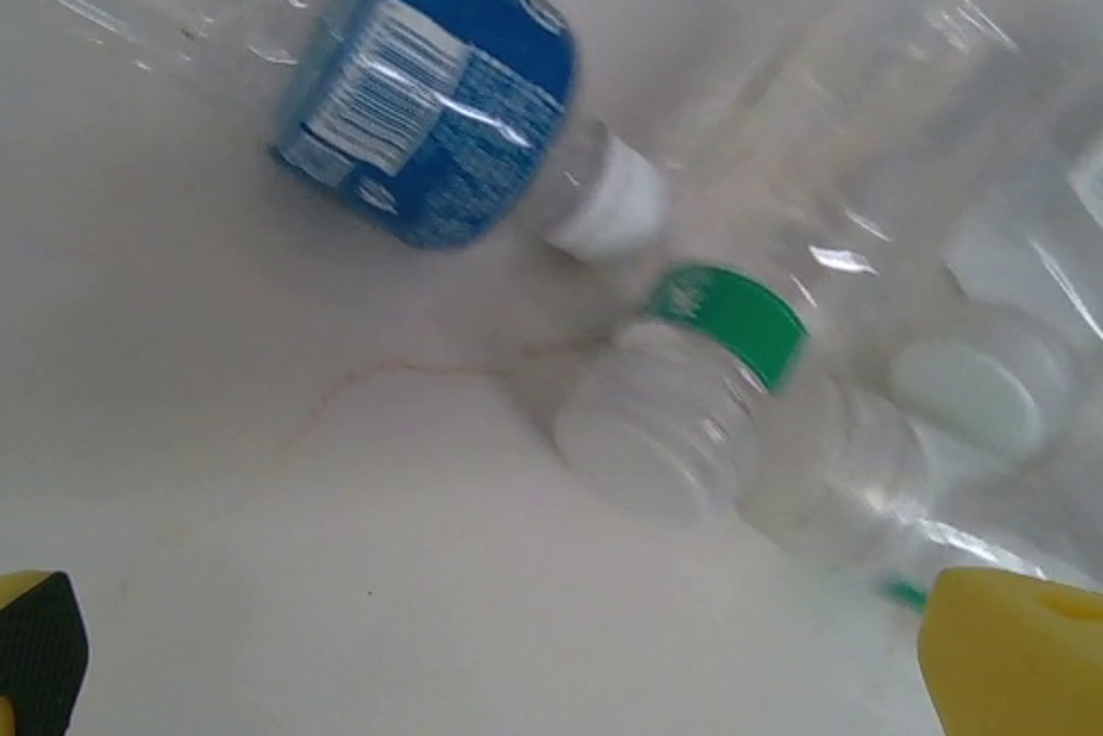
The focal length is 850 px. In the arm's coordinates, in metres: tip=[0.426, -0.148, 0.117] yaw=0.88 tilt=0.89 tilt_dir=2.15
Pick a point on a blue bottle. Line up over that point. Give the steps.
Blue bottle: at (420, 85)
Where the gripper would land: (346, 628)
Error right in the image ≈ -0.003 m
Error up in the image ≈ 0.092 m
Image right, in the arm's axes = (cos(yaw), sin(yaw)) = (cos(0.88), sin(0.88)) = (0.637, 0.771)
Image up, in the arm's axes = (-sin(yaw), cos(yaw)) = (-0.771, 0.637)
Move = error right · image right + error up · image up = -0.003 · (0.637, 0.771) + 0.092 · (-0.771, 0.637) = (-0.073, 0.056) m
Target = tip + move = (0.426, -0.148) + (-0.073, 0.056) = (0.353, -0.092) m
Distance to move = √((-0.073)² + 0.056²) = 0.092 m
Already lined up (within 0.02 m)? 0.092 ≥ 0.02, so no
